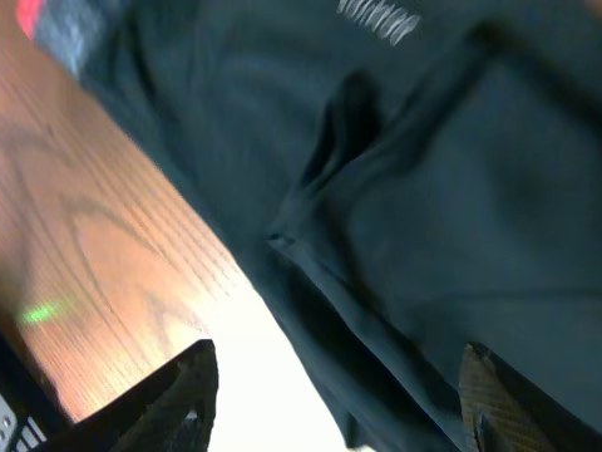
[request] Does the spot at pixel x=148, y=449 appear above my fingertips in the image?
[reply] no
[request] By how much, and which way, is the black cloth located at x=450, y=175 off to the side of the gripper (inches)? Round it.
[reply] 2 in to the right
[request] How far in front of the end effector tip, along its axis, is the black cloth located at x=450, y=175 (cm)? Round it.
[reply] about 10 cm
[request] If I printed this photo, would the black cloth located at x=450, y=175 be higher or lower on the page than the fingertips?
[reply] higher
